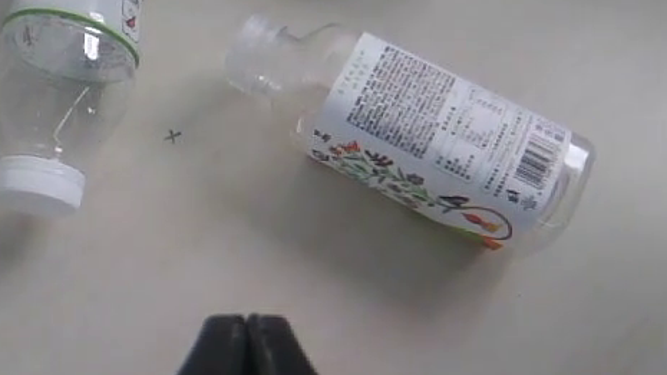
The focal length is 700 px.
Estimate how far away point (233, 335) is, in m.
0.11
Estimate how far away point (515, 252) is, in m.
0.38
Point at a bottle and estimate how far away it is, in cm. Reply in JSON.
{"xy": [466, 157], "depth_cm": 32.8}
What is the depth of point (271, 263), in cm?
36.8
